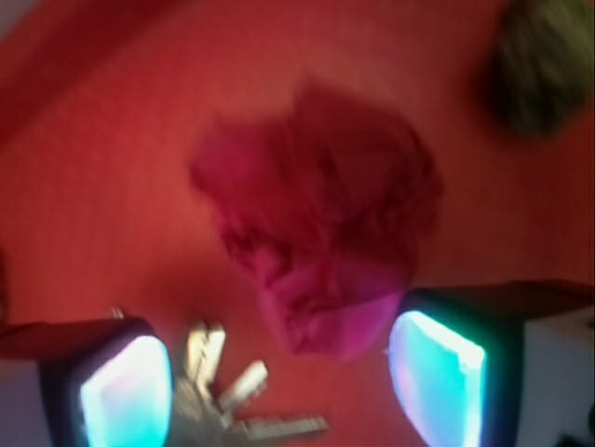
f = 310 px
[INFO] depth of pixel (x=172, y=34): 3 inches
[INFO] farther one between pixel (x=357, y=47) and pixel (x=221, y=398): pixel (x=221, y=398)
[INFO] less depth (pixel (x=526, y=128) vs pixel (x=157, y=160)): pixel (x=526, y=128)
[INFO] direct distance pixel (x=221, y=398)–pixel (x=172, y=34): 4 inches
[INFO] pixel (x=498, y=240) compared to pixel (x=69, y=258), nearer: pixel (x=498, y=240)
